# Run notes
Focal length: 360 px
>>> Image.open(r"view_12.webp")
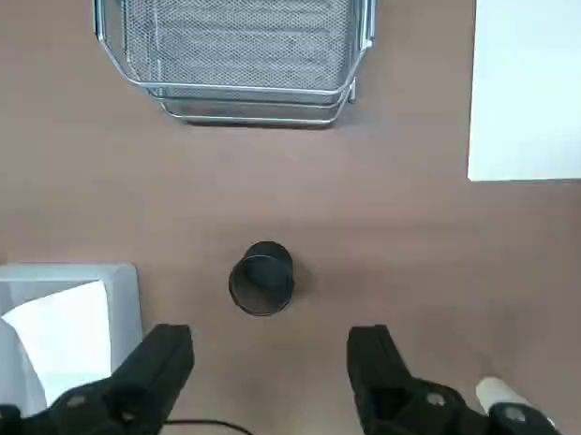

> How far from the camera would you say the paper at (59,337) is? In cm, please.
Roughly 62.3 cm from the viewpoint.
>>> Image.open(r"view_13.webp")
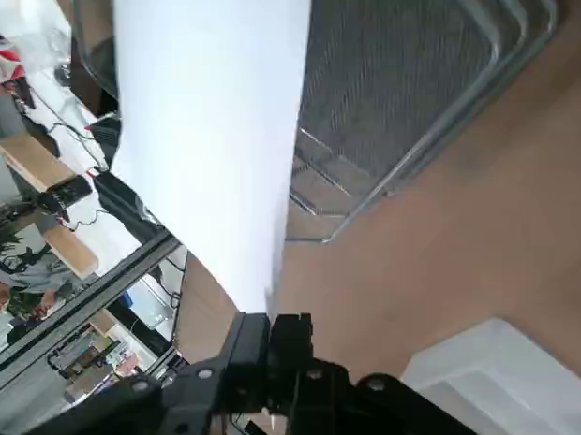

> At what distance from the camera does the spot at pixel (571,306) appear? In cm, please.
Its depth is about 44.0 cm.
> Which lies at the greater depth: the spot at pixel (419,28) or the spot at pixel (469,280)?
The spot at pixel (469,280) is further.
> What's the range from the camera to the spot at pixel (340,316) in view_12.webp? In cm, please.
It's about 60.4 cm away.
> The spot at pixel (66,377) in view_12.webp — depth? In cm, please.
The depth is 63.6 cm.
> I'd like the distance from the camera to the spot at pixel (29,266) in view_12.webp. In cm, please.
Maybe 59.5 cm.
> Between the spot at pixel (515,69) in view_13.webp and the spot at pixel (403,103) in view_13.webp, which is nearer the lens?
The closer one is the spot at pixel (403,103) in view_13.webp.
